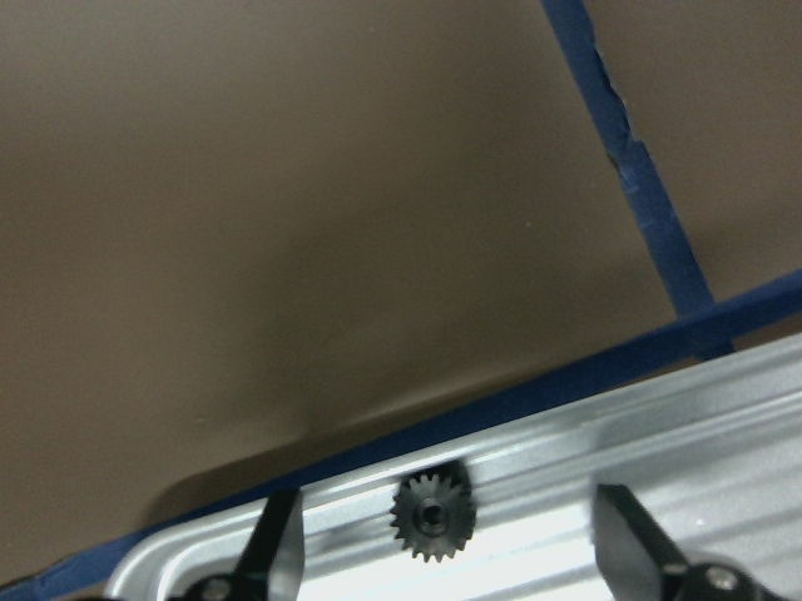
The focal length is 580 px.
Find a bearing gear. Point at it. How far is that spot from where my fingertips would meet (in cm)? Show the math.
Where the fingertips would meet: pixel (446, 510), depth ≈ 16.0 cm
Bearing gear: pixel (432, 510), depth ≈ 14.9 cm
Ahead = object depth - fingertip depth = 14.9 - 16.0 = -1.1 cm
Right of the fingertips ≈ -0.4 cm
Down from the fingertips ≈ -0.4 cm
Total distance = sqrt(ahead^2 + right^2 + down^2) = sqrt((-1.1)^2 + (-0.4)^2 + (-0.4)^2) = 1.2 cm
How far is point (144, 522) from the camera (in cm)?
16.9
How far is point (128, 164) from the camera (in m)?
0.172
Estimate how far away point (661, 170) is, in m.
0.156
